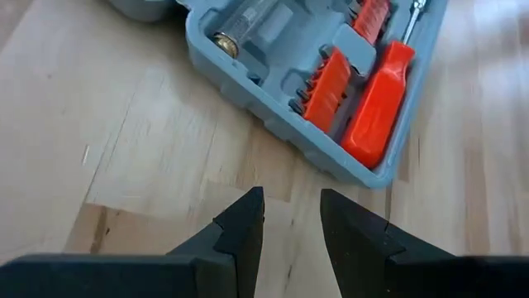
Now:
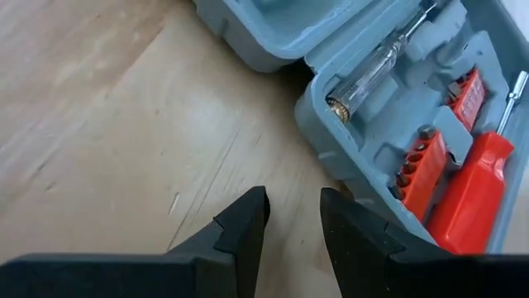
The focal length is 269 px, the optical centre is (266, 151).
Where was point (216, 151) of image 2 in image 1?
[119, 104]
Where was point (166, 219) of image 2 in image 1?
[81, 168]
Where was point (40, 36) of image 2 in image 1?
out of view
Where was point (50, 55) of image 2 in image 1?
out of view
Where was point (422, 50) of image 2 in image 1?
out of view
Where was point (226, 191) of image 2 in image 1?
[135, 137]
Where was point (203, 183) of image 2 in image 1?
[111, 133]
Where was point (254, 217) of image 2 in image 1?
on the gripper
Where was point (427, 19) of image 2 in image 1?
out of view
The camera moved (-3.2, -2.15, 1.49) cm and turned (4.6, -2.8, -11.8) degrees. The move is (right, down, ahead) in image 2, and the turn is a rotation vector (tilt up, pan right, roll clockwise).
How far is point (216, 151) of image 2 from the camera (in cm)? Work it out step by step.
Match in image 1: (119, 104)
Lens distortion: small
Corrected for the turn = (119, 104) rotated by (-4.6, 2.8, 11.8) degrees = (147, 100)
Disparity in x = 147 - 216 = -69 px
Pixels from centre = 147 - 266 = -119 px
Depth = (focal length × move right - pixels from centre × move ahead) / disparity = (269 × (-3.2) - (-119) × 1.49) / (-69) = (-860.8 - (-177.31)) / (-69) = -683.49 / (-69) = 9.9 cm
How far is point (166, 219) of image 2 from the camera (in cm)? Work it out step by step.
Match in image 1: (81, 168)
Lens distortion: small
Corrected for the turn = (81, 168) rotated by (-4.6, 2.8, 11.8) degrees = (97, 153)
Disparity in x = 97 - 166 = -69 px
Pixels from centre = 97 - 266 = -169 px
Depth = (focal length × move right - pixels from centre × move ahead) / disparity = (269 × (-3.2) - (-169) × 1.49) / (-69) = (-860.8 - (-251.81)) / (-69) = -608.99 / (-69) = 8.8 cm
